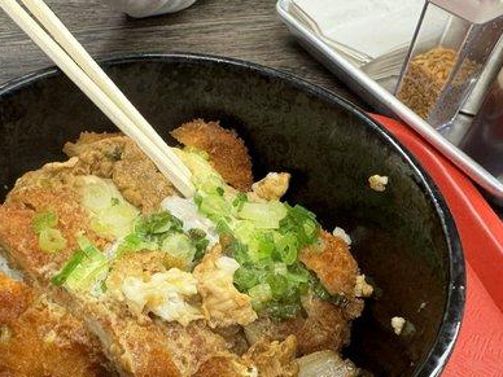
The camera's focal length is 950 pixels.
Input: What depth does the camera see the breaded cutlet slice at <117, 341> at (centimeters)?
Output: 29.2
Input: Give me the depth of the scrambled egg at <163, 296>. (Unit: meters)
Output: 0.294
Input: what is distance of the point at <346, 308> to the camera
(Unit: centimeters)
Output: 32.5
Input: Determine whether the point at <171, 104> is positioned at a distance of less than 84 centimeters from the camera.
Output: yep
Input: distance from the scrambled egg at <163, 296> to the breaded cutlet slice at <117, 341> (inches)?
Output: 0.8
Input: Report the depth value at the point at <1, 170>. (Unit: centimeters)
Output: 34.3
